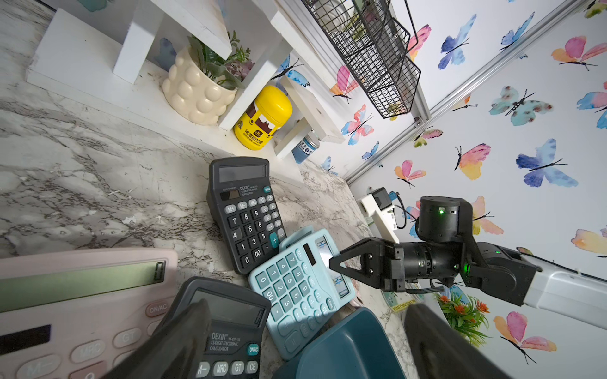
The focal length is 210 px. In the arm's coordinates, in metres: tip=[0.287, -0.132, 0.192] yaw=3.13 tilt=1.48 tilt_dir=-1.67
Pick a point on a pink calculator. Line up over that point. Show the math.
Pink calculator: at (85, 303)
Where the gripper would land: below the image
Gap right in the image ≈ -0.075 m
Gap up in the image ≈ 0.035 m
Image right, in the arm's axes = (cos(yaw), sin(yaw)) = (cos(3.13), sin(3.13)) = (-1.000, 0.012)
Image up, in the arm's axes = (-sin(yaw), cos(yaw)) = (-0.012, -1.000)
Move = gap right × image right + gap up × image up = -0.075 × (-1.000, 0.012) + 0.035 × (-0.012, -1.000) = (0.075, -0.036) m
New position = tip + move = (0.287, -0.132) + (0.075, -0.036) = (0.362, -0.168) m
Distance to move = √(0.075² + (-0.036)²) = 0.083 m
Lined up already (within 0.02 m)? 0.083 ≥ 0.02, so no
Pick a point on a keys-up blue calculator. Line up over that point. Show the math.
Keys-up blue calculator: at (306, 291)
Where the gripper would land: below the image
Gap right in the image ≈ 0.131 m
Gap up in the image ≈ 0.129 m
Image right, in the arm's axes = (cos(yaw), sin(yaw)) = (cos(3.13), sin(3.13)) = (-1.000, 0.012)
Image up, in the arm's axes = (-sin(yaw), cos(yaw)) = (-0.012, -1.000)
Move = gap right × image right + gap up × image up = 0.131 × (-1.000, 0.012) + 0.129 × (-0.012, -1.000) = (-0.133, -0.127) m
New position = tip + move = (0.287, -0.132) + (-0.133, -0.127) = (0.154, -0.259) m
Distance to move = √((-0.133)² + (-0.127)²) = 0.184 m
Lined up already (within 0.02 m)? 0.184 ≥ 0.02, so no
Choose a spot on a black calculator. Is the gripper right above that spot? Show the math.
Black calculator: at (243, 207)
Where the gripper would land: below the image
Gap right in the image ≈ 0.001 m
Gap up in the image ≈ 0.189 m
Image right, in the arm's axes = (cos(yaw), sin(yaw)) = (cos(3.13), sin(3.13)) = (-1.000, 0.012)
Image up, in the arm's axes = (-sin(yaw), cos(yaw)) = (-0.012, -1.000)
Move = gap right × image right + gap up × image up = 0.001 × (-1.000, 0.012) + 0.189 × (-0.012, -1.000) = (-0.003, -0.189) m
New position = tip + move = (0.287, -0.132) + (-0.003, -0.189) = (0.284, -0.321) m
Distance to move = √((-0.003)² + (-0.189)²) = 0.189 m
Lined up (within 0.02 m)? 0.189 ≥ 0.02, so no
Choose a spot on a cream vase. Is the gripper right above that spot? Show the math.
Cream vase: at (199, 99)
Where the gripper would land: below the image
Gap right in the image ≈ -0.136 m
Gap up in the image ≈ 0.309 m
Image right, in the arm's axes = (cos(yaw), sin(yaw)) = (cos(3.13), sin(3.13)) = (-1.000, 0.012)
Image up, in the arm's axes = (-sin(yaw), cos(yaw)) = (-0.012, -1.000)
Move = gap right × image right + gap up × image up = -0.136 × (-1.000, 0.012) + 0.309 × (-0.012, -1.000) = (0.132, -0.311) m
New position = tip + move = (0.287, -0.132) + (0.132, -0.311) = (0.419, -0.443) m
Distance to move = √(0.132² + (-0.311)²) = 0.338 m
Lined up (within 0.02 m)? 0.338 ≥ 0.02, so no
